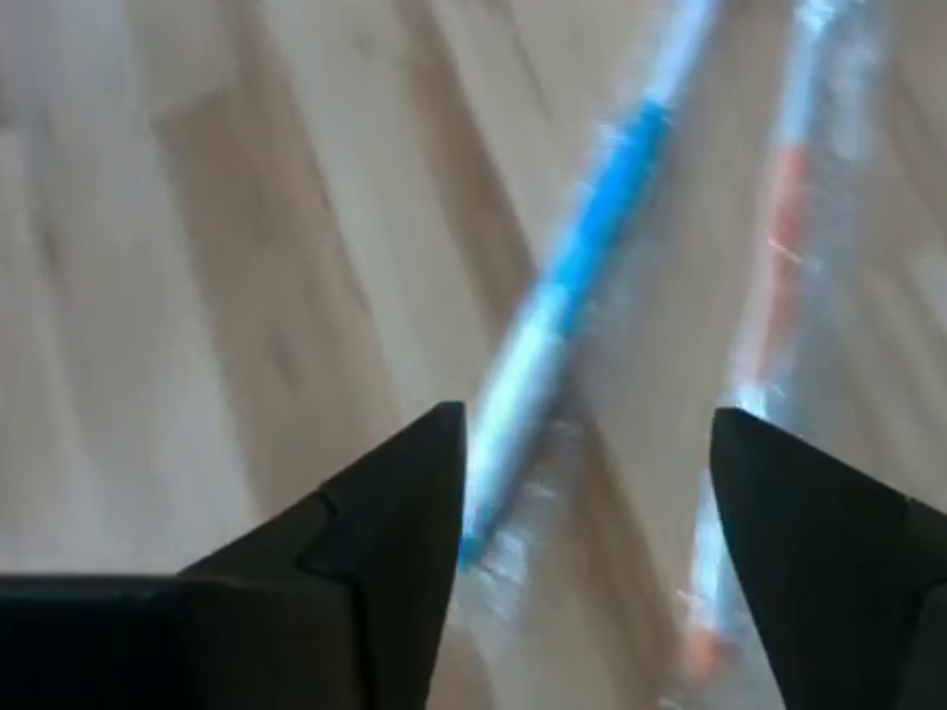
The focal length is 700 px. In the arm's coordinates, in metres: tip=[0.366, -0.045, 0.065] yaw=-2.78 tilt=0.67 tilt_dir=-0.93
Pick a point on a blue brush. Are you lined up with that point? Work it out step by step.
Blue brush: pixel (515, 399)
Where the gripper would land, going straight down: (626, 476)
Offset right in the picture ~ -0.023 m
Offset up in the picture ~ 0.017 m
Picture right, in the arm's axes = (cos(yaw), sin(yaw)) = (cos(-2.78), sin(-2.78)) = (-0.935, -0.354)
Picture up, in the arm's axes = (-sin(yaw), cos(yaw)) = (0.354, -0.935)
Move = offset right * picture right + offset up * picture up = -0.023 * (-0.935, -0.354) + 0.017 * (0.354, -0.935) = (0.028, -0.008) m
Goal = tip + move = (0.366, -0.045) + (0.028, -0.008) = (0.394, -0.053) m
Distance to move = sqrt(0.028**2 + (-0.008)**2) = 0.029 m
Lined up (within 0.02 m)? 0.029 >= 0.02, so no
